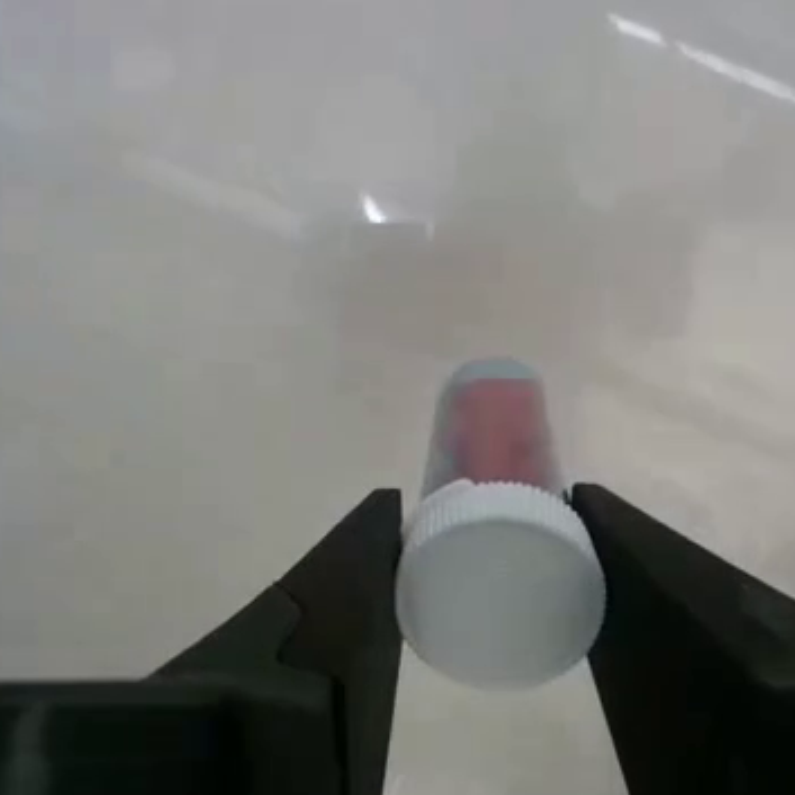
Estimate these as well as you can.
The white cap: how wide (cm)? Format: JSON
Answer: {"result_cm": 2.4}
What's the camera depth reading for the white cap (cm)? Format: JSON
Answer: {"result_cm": 8.5}
